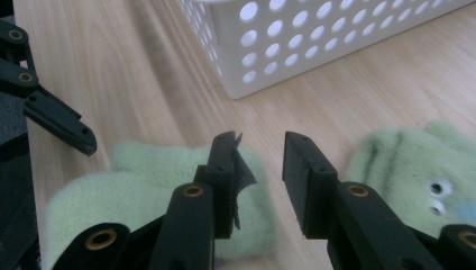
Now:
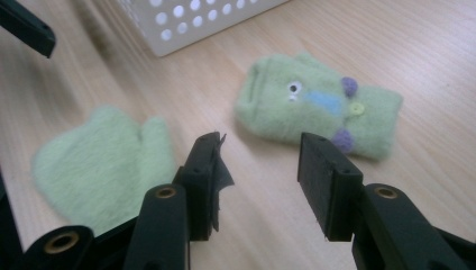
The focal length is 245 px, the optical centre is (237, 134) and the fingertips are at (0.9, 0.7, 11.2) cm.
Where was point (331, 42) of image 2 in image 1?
[473, 98]
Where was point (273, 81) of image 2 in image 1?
[406, 174]
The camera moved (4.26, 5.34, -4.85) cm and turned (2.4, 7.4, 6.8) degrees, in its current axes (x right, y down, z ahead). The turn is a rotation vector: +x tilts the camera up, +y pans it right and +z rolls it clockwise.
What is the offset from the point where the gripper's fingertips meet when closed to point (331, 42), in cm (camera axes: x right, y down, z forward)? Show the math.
Match in image 1: (473, 98)
Lens distortion: small
Corrected for the turn = (473, 98) rotated by (-2.4, -7.4, -6.8) degrees = (413, 89)
Disparity in x = 413 - 331 = 82 px
Pixels from centre = 413 - 237 = 176 px
Depth = (focal length × move right - pixels from centre × move ahead) / disparity = (245 × 4.26 - 176 × (-4.85)) / 82 = (1043.7 - (-853.6)) / 82 = 1897.3 / 82 = 23.1 cm
Right of the camera ≈ 8.9 cm
Down from the camera ≈ -8.8 cm
From the fingertips = (right, down, depth) - fingertips = (8.9, -8.8, 23.1) - (0.9, 0.7, 11.2) = (8.0, -9.5, 11.9) cm
Would the fingertips close on that exact spot? no
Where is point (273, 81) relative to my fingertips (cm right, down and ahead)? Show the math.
Match in image 1: (406, 174)
Lens distortion: small
Corrected for the turn = (406, 174) rotated by (-2.4, -7.4, -6.8) degrees = (368, 164)
Disparity in x = 368 - 273 = 95 px
Pixels from centre = 368 - 237 = 131 px
Depth = (focal length × move right - pixels from centre × move ahead) / disparity = (245 × 4.26 - 131 × (-4.85)) / 95 = (1043.7 - (-635.35)) / 95 = 1679.05 / 95 = 17.7 cm
Right of the camera = (x - centre x) × depth / focal length = (273 - 237) × 17.7 / 245 = 2.6 cm
Down from the camera = (y - centre y) × depth / focal length = (81 - 134) × 17.7 / 245 = -3.8 cm
From the fingertips = (right, down, depth) - fingertips = (2.6, -3.8, 17.7) - (0.9, 0.7, 11.2) = (1.7, -4.5, 6.5) cm
Would the fingertips close on that exact spot? no
